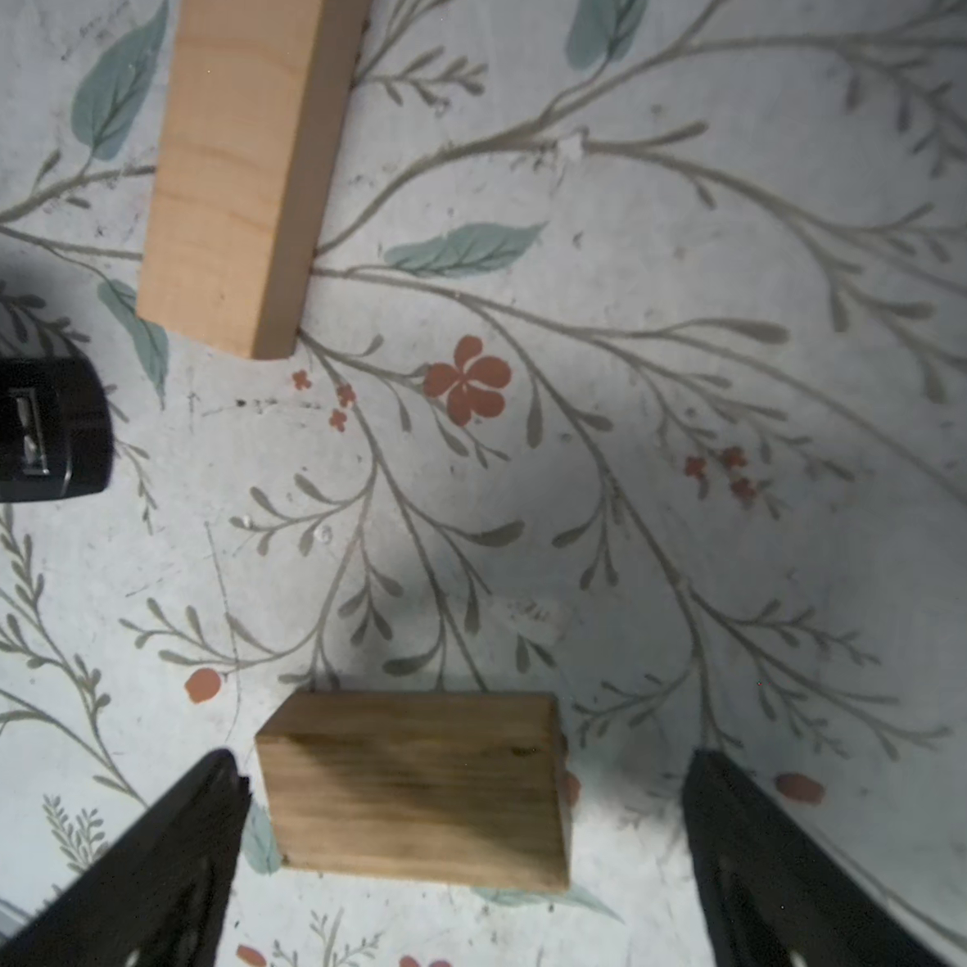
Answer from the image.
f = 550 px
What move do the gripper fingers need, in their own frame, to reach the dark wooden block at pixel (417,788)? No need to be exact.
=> 10 millimeters to the left, then 9 millimeters down, then 5 millimeters forward.
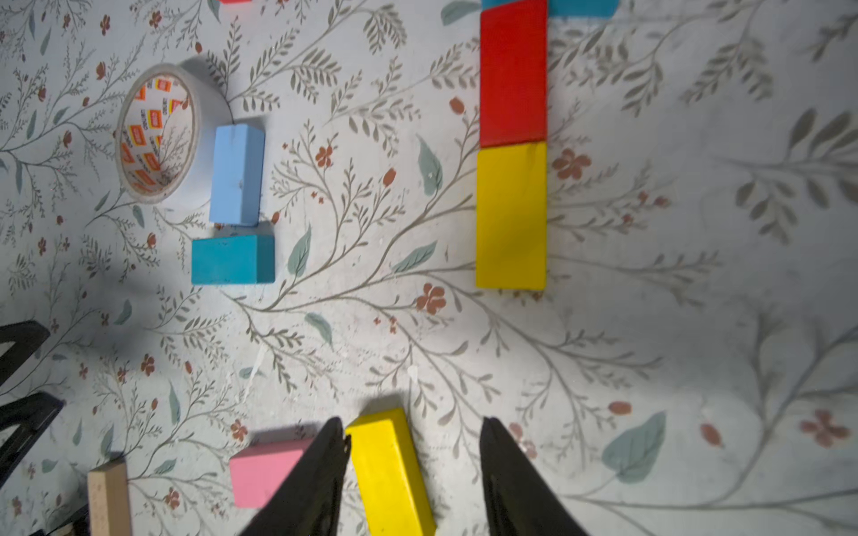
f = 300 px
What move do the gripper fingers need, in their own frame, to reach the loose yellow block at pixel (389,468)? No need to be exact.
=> 14 millimeters to the left, then 67 millimeters down, then 30 millimeters forward.
